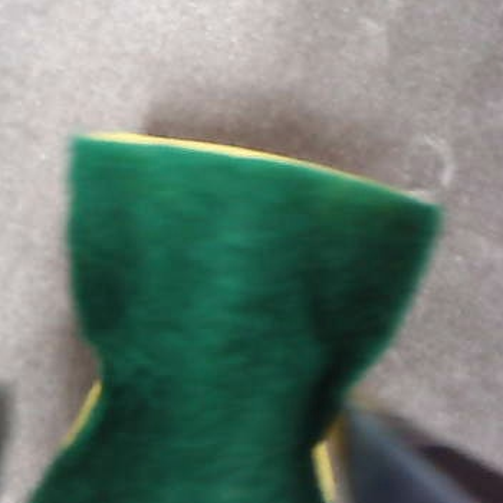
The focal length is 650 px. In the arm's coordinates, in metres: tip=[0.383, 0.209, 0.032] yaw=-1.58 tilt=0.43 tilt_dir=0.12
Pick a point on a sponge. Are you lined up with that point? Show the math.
Sponge: at (243, 279)
Spot straight below the gripper: (170, 394)
Offset right in the picture ≈ 0.015 m
Offset up in the picture ≈ 0.024 m
Picture right, in the arm's axes = (cos(yaw), sin(yaw)) = (cos(-1.58), sin(-1.58)) = (-0.009, -1.000)
Picture up, in the arm's axes = (-sin(yaw), cos(yaw)) = (1.000, -0.009)
Move = offset right · picture right + offset up · picture up = 0.015 · (-0.009, -1.000) + 0.024 · (1.000, -0.009) = (0.024, -0.015) m
Target = tip + move = (0.383, 0.209) + (0.024, -0.015) = (0.407, 0.194) m
Length of the move = √(0.024² + (-0.015)²) = 0.028 m
Lined up (within 0.02 m)? 0.028 ≥ 0.02, so no
